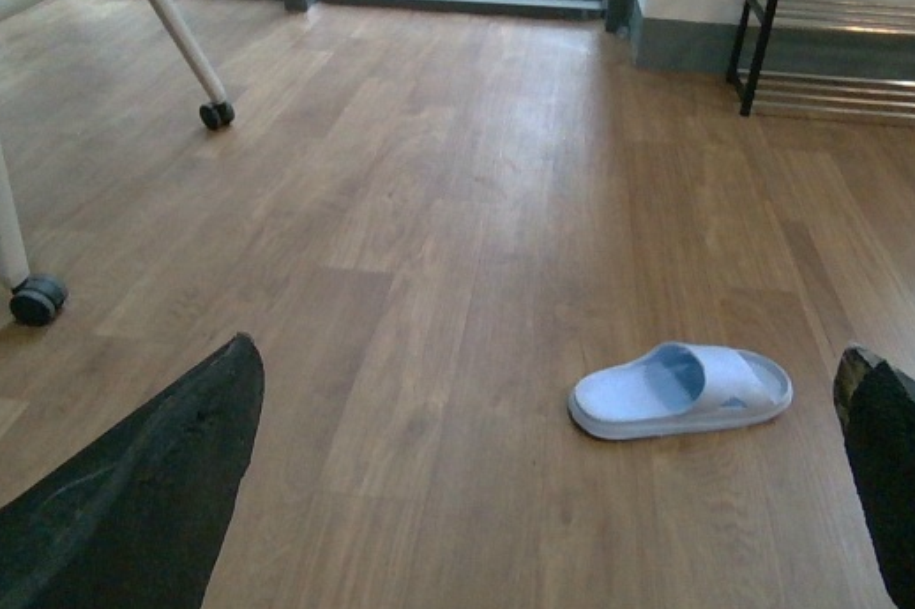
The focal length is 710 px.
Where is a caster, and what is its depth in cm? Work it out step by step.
Position in the image: (39, 299)
Edges: (25, 324), (48, 277)
Size in the image = sqrt((48 - 25)^2 + (324 - 277)^2) = 52 px
True size: about 6.1 cm
Distance = focal length * true size / size in the image = 710 * 6.1 / 52 = 83.3 cm
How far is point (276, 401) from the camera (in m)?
0.75
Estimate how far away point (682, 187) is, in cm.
114.1
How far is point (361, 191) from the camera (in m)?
1.13
